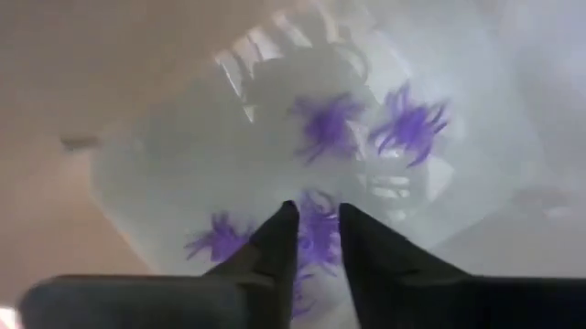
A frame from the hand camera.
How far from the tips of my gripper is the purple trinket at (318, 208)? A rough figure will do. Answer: About 3 cm.
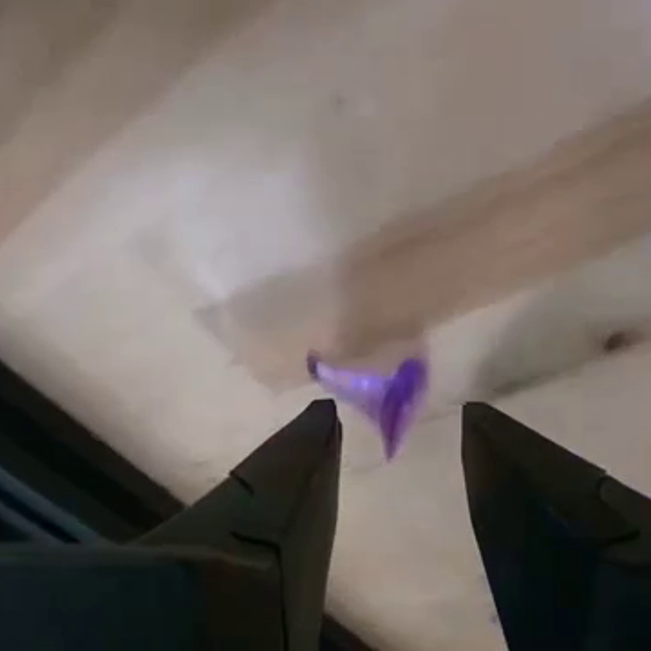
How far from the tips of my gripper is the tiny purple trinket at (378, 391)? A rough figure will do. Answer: About 1 cm.
